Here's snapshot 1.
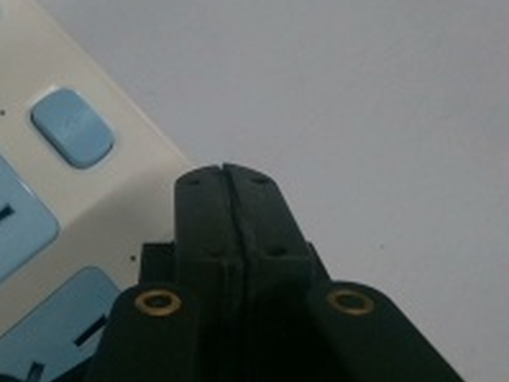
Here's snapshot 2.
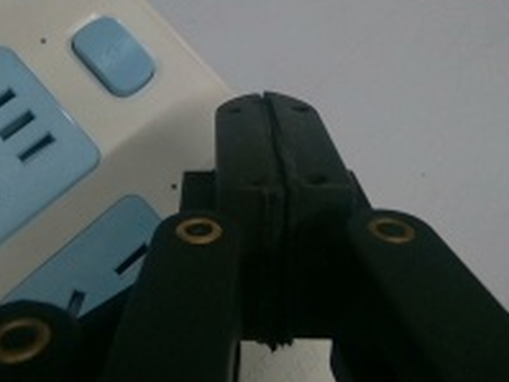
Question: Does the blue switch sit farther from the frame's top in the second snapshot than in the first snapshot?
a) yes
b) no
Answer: b)

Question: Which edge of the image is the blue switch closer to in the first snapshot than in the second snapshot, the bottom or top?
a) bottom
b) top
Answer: a)

